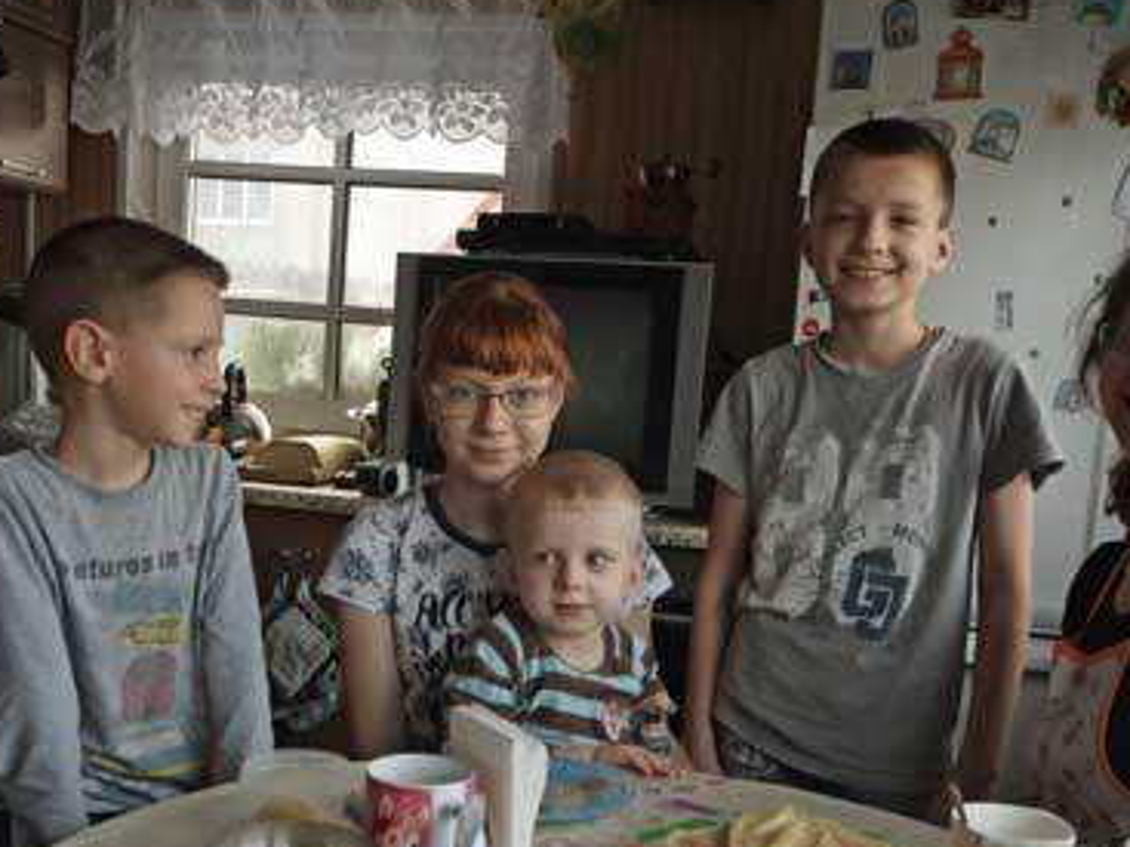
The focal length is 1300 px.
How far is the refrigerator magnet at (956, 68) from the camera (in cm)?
266.6
